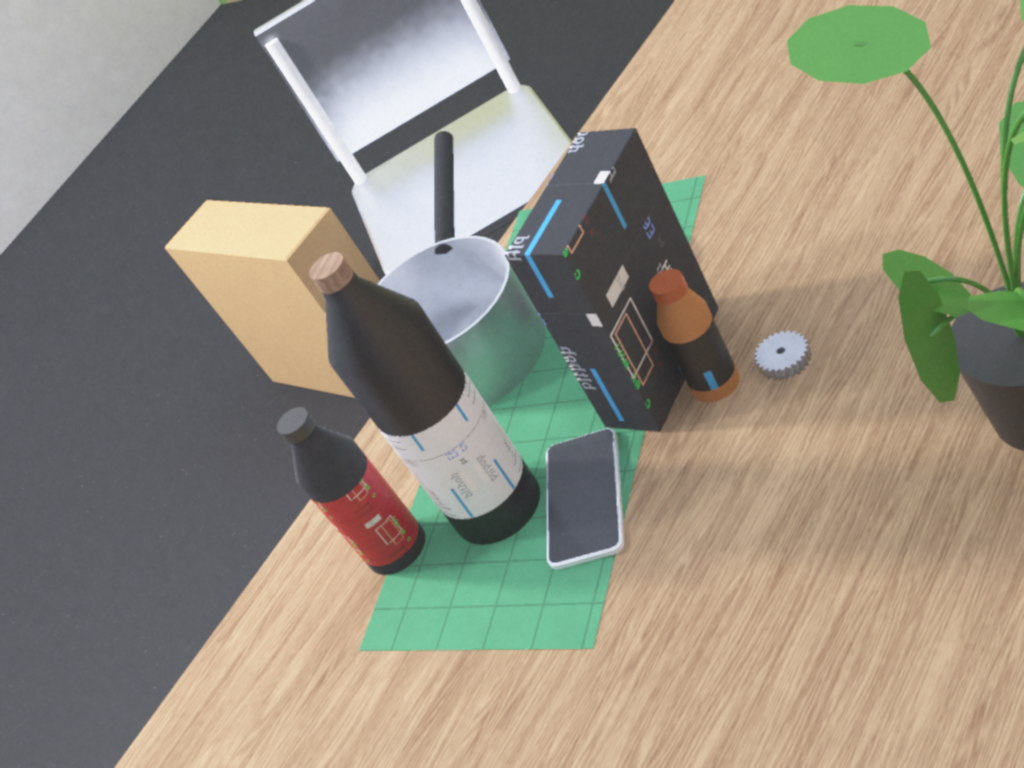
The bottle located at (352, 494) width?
about 61 mm
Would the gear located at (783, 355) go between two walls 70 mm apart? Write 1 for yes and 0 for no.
1
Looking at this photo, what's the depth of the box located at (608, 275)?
about 1086 mm
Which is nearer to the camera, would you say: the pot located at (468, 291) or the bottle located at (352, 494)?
the bottle
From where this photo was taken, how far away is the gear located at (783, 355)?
about 1152 mm
